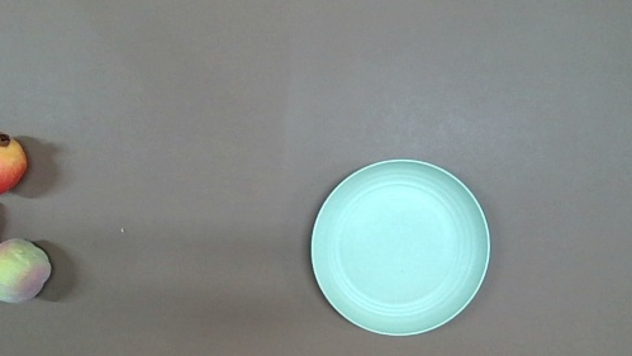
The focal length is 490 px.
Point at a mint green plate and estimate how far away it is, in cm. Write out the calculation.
Location: (400, 233)
Edge pixels: (312, 247), (489, 247)
Size in pixels = 489 − 312 = 177 px
Physical size ≈ 22.5 cm
Distance = focal length × physical size ÷ size in pixels = 490 × 22.5 ÷ 177 = 62.3 cm
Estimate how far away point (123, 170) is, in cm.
64.5
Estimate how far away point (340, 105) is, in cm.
62.4
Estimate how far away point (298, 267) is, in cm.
65.2
